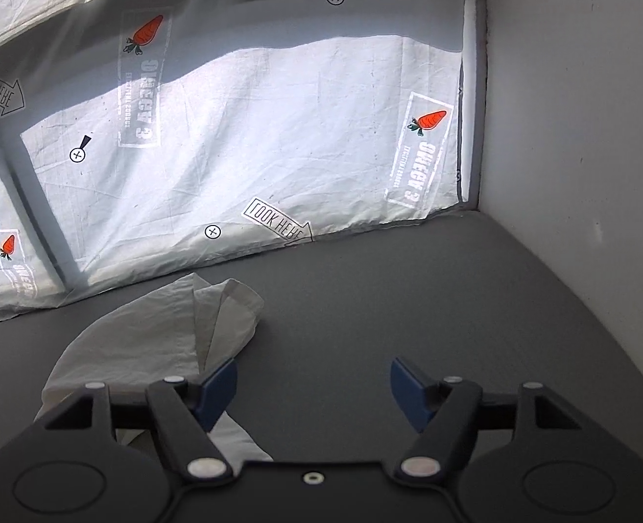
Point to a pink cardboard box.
No pink cardboard box visible

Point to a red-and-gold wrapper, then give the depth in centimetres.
Not found

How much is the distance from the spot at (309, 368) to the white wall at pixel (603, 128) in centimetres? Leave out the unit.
50.4

